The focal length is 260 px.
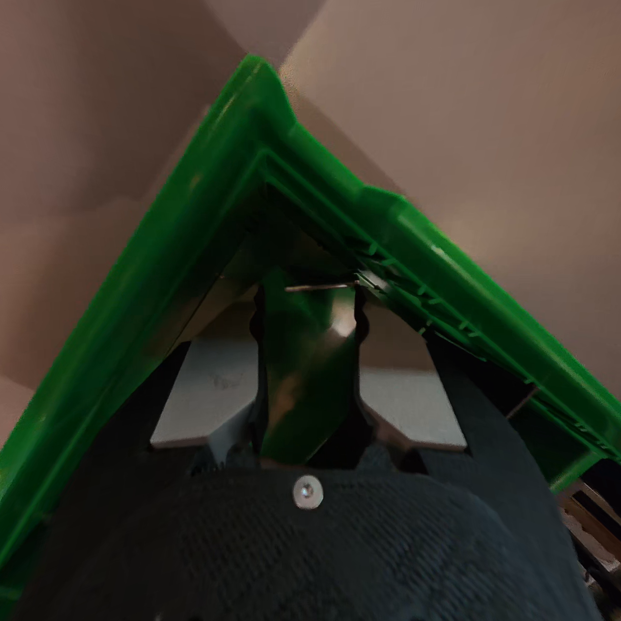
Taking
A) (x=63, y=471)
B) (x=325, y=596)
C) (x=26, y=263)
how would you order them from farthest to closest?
(x=26, y=263) > (x=63, y=471) > (x=325, y=596)

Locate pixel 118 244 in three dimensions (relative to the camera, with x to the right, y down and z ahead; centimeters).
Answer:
(-10.2, -3.5, 13.9)

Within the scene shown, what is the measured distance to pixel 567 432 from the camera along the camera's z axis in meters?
0.186

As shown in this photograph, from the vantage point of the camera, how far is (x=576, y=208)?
0.556 feet

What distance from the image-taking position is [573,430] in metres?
0.161

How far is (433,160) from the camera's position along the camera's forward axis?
5.78 inches

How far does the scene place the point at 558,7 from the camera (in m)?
0.130

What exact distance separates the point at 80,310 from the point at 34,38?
12.0 centimetres

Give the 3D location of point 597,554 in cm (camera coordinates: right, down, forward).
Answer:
(163.9, 139.6, 148.8)

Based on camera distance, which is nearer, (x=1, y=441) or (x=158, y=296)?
(x=158, y=296)

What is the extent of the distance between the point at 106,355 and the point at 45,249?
4.73 inches

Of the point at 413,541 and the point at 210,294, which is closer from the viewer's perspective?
the point at 413,541

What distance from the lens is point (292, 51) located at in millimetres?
121

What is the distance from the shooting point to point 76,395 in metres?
0.064

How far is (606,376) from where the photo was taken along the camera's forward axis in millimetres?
230

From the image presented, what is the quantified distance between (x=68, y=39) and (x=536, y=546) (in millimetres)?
219

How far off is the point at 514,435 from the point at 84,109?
0.202 meters

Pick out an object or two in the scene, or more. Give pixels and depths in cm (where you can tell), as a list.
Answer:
- green bin [188,255]
- thin silver bolt [319,287]: 15.8 cm
